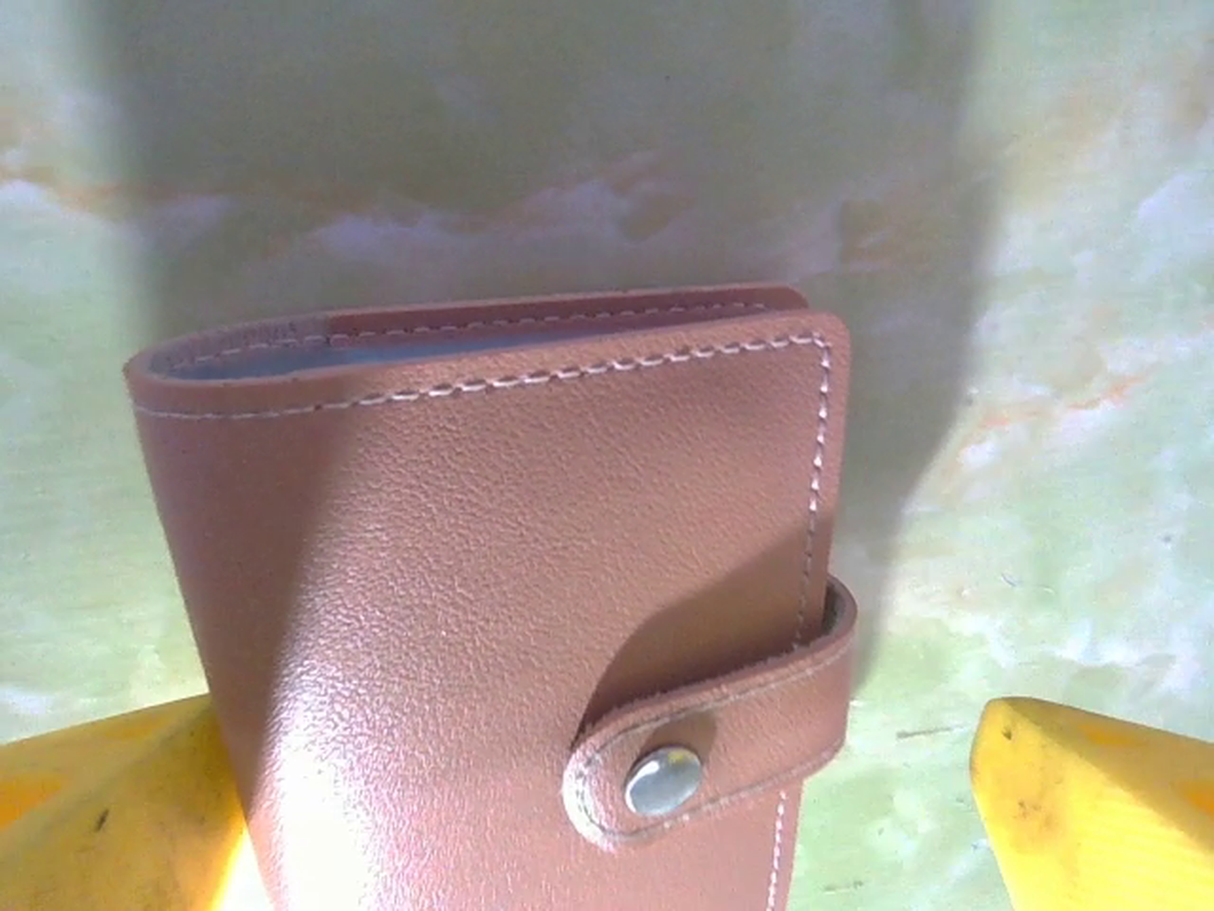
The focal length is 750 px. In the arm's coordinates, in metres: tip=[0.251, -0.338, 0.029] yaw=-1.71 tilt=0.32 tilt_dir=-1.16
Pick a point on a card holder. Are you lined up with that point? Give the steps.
Card holder: pixel (513, 589)
Where the gripper would land: (615, 688)
Error right in the picture ~ -0.013 m
Error up in the picture ~ 0.021 m
Picture right, in the arm's axes = (cos(yaw), sin(yaw)) = (cos(-1.71), sin(-1.71)) = (-0.139, -0.990)
Picture up, in the arm's axes = (-sin(yaw), cos(yaw)) = (0.990, -0.139)
Move = error right * picture right + error up * picture up = -0.013 * (-0.139, -0.990) + 0.021 * (0.990, -0.139) = (0.023, 0.010) m
Goal = tip + move = (0.251, -0.338) + (0.023, 0.010) = (0.274, -0.328) m
Length of the move = sqrt(0.023**2 + 0.010**2) = 0.025 m
Lined up (within 0.02 m)? 0.025 >= 0.02, so no
